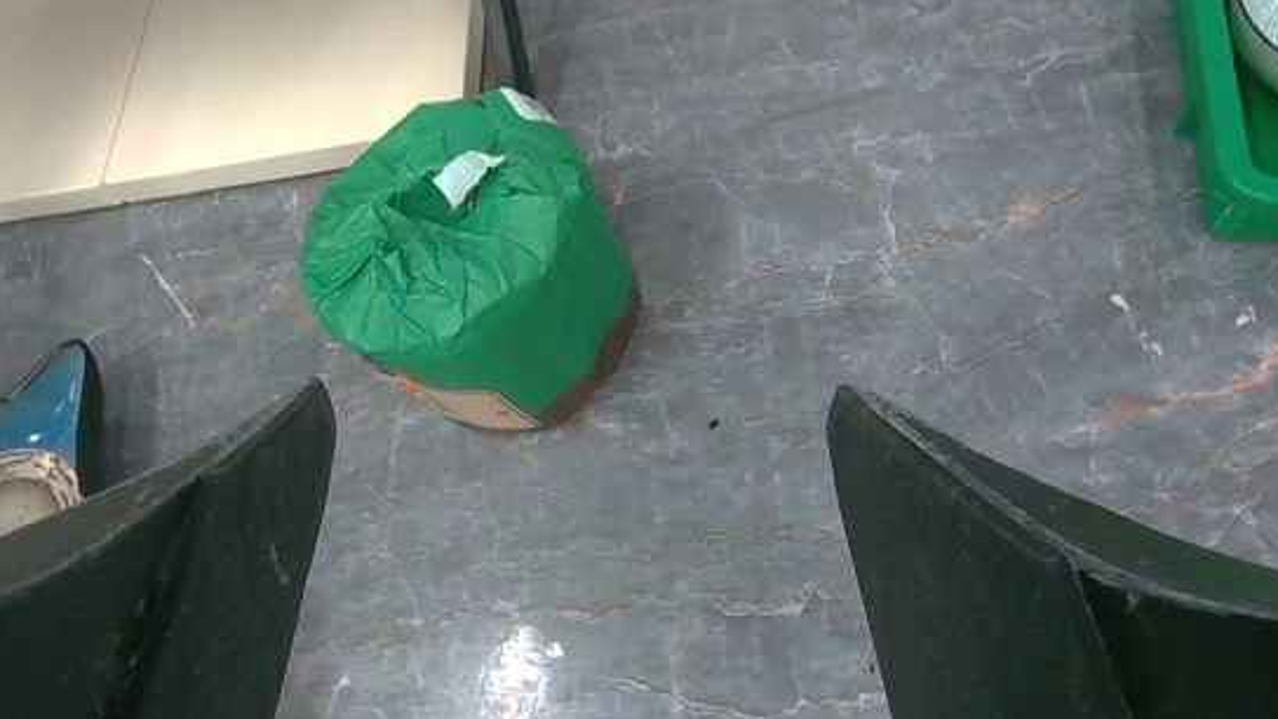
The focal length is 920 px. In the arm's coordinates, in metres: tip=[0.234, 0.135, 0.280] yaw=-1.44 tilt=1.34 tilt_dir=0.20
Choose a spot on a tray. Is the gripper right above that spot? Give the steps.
Tray: at (1229, 113)
Spot straight below the gripper: (754, 612)
Gap right in the image ≈ 0.207 m
Gap up in the image ≈ 0.169 m
Image right, in the arm's axes = (cos(yaw), sin(yaw)) = (cos(-1.44), sin(-1.44)) = (0.130, -0.991)
Image up, in the arm's axes = (-sin(yaw), cos(yaw)) = (0.991, 0.130)
Move = gap right · image right + gap up · image up = 0.207 · (0.130, -0.991) + 0.169 · (0.991, 0.130) = (0.194, -0.183) m
New position = tip + move = (0.234, 0.135) + (0.194, -0.183) = (0.428, -0.048) m
Length of the move = √(0.194² + (-0.183)²) = 0.267 m
Lined up (within 0.02 m)? 0.267 ≥ 0.02, so no
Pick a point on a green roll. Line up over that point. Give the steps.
Green roll: at (466, 261)
Spot straight below the gripper: (754, 612)
Gap right in the image ≈ -0.082 m
Gap up in the image ≈ 0.111 m
Image right, in the arm's axes = (cos(yaw), sin(yaw)) = (cos(-1.44), sin(-1.44)) = (0.130, -0.991)
Image up, in the arm's axes = (-sin(yaw), cos(yaw)) = (0.991, 0.130)
Move = gap right · image right + gap up · image up = -0.082 · (0.130, -0.991) + 0.111 · (0.991, 0.130) = (0.099, 0.096) m
New position = tip + move = (0.234, 0.135) + (0.099, 0.096) = (0.333, 0.231) m
Length of the move = √(0.099² + 0.096²) = 0.138 m
Already lined up (within 0.02 m)? 0.138 ≥ 0.02, so no
